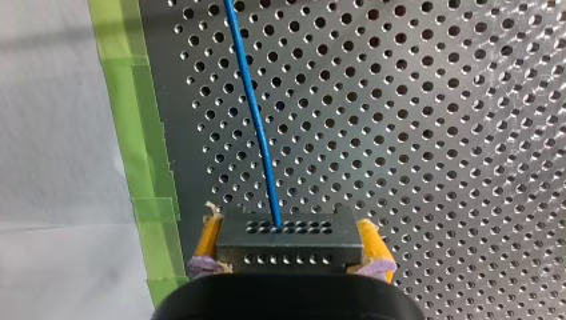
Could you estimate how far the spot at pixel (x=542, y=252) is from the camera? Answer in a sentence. Relative to the camera, the spot at pixel (x=542, y=252) sits at a depth of 35.9 centimetres.
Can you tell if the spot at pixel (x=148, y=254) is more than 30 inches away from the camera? No.
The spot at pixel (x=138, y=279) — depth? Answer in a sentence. The camera sees the spot at pixel (x=138, y=279) at a depth of 39.5 centimetres.
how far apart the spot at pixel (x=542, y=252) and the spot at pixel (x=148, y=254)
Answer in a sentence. The spot at pixel (x=148, y=254) lies at a distance from the spot at pixel (x=542, y=252) of about 35.9 centimetres.
